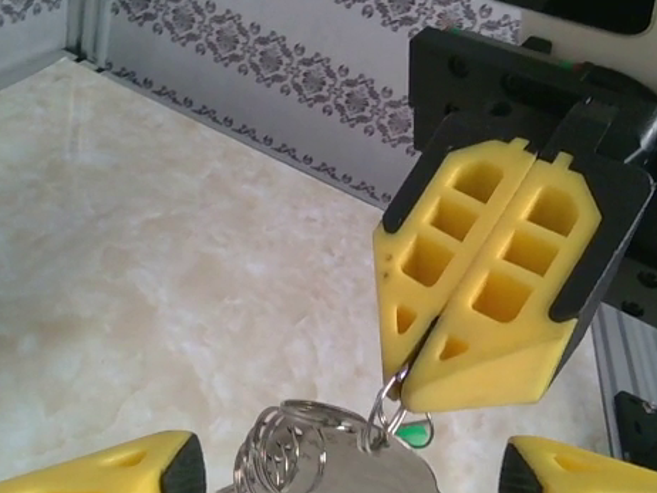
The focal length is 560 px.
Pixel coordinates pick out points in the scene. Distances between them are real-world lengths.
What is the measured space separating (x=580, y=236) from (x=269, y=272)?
42.8 centimetres

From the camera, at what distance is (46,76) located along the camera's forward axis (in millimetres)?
636

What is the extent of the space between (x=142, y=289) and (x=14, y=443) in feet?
0.505

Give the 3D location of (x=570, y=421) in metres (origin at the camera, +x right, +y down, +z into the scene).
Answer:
(0.233, 0.168, 0.524)

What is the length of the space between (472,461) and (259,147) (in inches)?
18.55

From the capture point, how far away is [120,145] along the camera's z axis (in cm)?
59.2

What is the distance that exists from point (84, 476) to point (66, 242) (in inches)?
17.39

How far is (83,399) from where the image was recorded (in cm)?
38.0

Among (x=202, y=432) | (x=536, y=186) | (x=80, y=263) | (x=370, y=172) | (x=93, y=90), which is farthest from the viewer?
(x=370, y=172)

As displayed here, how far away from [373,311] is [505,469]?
0.452 m

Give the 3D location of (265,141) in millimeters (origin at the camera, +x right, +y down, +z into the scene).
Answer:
(-86, -143, 770)

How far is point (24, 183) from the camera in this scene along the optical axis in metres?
0.506

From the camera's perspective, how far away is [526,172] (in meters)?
0.129

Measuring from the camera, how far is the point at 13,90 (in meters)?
0.596

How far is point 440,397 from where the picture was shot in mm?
123

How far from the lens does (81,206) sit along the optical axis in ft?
1.670

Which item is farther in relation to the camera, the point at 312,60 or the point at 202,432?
the point at 312,60

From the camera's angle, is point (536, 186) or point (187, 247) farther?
point (187, 247)

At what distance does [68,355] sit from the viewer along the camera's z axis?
399 millimetres

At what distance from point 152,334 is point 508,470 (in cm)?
38.6

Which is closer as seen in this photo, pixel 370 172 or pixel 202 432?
pixel 202 432

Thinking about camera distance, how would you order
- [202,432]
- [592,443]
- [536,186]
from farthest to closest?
[592,443] > [202,432] > [536,186]

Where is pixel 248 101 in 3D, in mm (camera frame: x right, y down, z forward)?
(-105, -191, 744)
